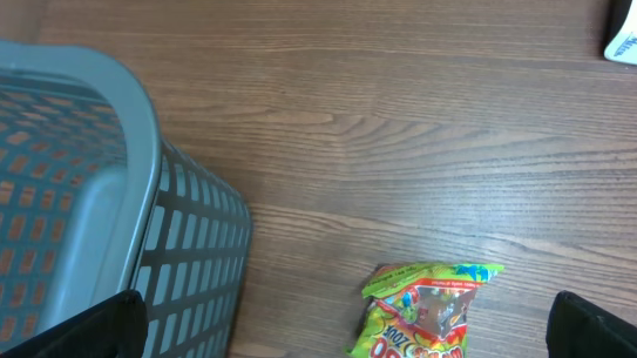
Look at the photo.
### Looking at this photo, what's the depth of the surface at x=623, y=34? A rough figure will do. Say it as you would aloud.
thirty-eight centimetres

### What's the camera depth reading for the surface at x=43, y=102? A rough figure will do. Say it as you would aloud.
thirty centimetres

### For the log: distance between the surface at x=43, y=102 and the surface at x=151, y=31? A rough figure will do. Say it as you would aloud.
thirty-one centimetres

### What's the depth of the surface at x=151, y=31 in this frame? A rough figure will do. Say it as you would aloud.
fifty-six centimetres

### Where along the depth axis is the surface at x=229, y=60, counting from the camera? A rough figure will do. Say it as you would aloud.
fifty-three centimetres

